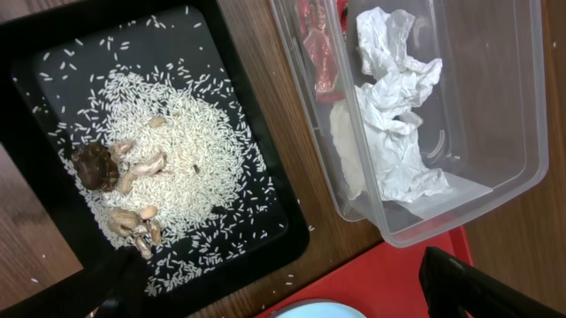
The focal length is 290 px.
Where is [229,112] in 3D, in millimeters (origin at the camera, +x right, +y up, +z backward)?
(-54, 47, -285)

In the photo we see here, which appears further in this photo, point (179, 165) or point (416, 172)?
point (416, 172)

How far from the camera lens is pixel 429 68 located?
1.007 feet

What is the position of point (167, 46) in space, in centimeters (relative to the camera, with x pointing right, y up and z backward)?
(-10.7, 10.4, -26.2)

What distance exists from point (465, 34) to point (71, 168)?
419mm

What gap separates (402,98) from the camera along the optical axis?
0.988 ft

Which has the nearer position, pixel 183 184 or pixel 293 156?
pixel 183 184

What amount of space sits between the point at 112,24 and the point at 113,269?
0.25m

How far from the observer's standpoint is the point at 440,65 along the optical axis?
306 mm

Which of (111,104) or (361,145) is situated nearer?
(361,145)

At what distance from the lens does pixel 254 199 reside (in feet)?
1.00

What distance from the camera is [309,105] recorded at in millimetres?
308

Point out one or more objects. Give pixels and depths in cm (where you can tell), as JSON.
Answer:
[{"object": "clear tub", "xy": [495, 132]}, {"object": "black tray", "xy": [266, 159], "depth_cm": 30.2}, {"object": "red wrapper", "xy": [320, 48], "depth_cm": 28.5}]

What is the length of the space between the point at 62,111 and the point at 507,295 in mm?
313

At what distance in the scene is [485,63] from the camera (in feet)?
0.98

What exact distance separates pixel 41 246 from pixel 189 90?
19.5 centimetres

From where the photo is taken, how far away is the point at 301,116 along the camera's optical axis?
1.012ft

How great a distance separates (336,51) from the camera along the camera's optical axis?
0.667 feet
